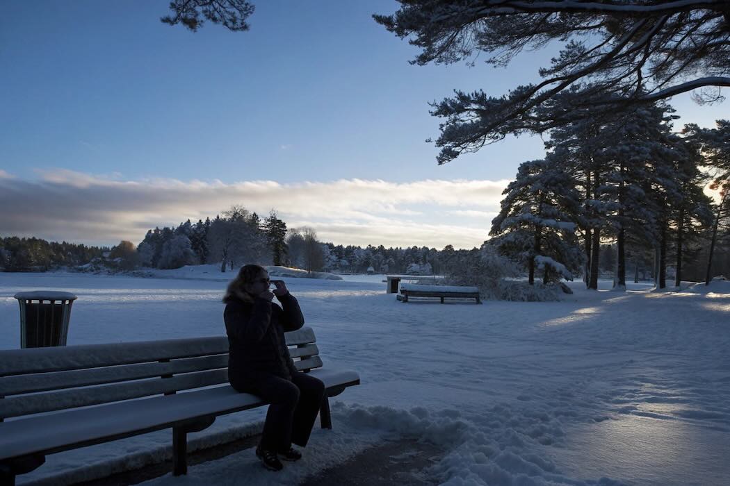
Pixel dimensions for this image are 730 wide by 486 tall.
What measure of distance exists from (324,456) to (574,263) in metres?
24.2

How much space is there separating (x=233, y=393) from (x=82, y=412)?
3.40 ft

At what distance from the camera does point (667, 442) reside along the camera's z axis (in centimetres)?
428

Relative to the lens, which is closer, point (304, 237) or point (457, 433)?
point (457, 433)

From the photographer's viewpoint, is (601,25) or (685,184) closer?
(601,25)

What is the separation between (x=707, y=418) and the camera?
510 cm

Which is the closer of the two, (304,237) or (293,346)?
(293,346)

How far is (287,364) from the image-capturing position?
13.6ft

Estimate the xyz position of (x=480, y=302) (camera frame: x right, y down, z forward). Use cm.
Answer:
(495, 256, 2123)

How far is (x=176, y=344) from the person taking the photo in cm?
387

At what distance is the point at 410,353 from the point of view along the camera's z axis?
29.1 ft

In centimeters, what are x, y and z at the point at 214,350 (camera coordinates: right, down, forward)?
(-126, 90, 412)

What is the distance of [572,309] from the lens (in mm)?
18875

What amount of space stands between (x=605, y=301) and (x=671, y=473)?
20.7 metres

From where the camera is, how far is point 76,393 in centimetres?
329

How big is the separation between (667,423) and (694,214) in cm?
3139

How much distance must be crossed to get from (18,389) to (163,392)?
3.17ft

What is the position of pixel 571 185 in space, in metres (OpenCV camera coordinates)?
(10.82, -3.04, 25.81)

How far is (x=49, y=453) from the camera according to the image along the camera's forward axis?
2.69m

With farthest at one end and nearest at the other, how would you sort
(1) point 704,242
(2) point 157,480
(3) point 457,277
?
(1) point 704,242 → (3) point 457,277 → (2) point 157,480

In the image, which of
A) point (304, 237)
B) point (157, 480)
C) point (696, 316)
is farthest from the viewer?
point (304, 237)

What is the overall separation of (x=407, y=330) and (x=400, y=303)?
7.88m

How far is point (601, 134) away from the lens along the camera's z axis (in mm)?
10016
